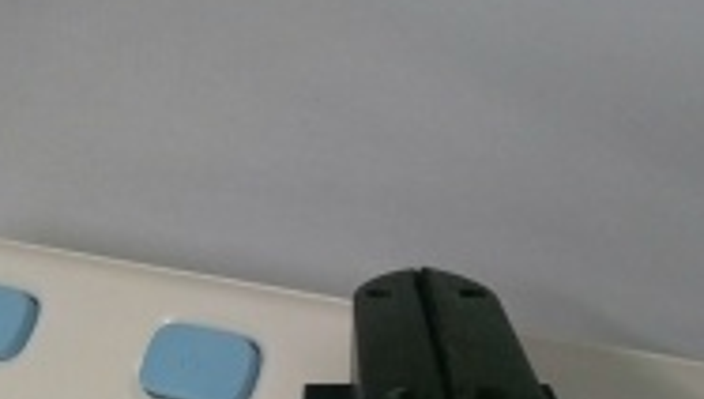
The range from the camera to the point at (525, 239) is 14.7 cm.
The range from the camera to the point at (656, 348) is 13.1 cm.
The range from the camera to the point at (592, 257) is 14.1 cm.
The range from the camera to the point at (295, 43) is 18.6 cm.
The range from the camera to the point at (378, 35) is 18.1 cm.
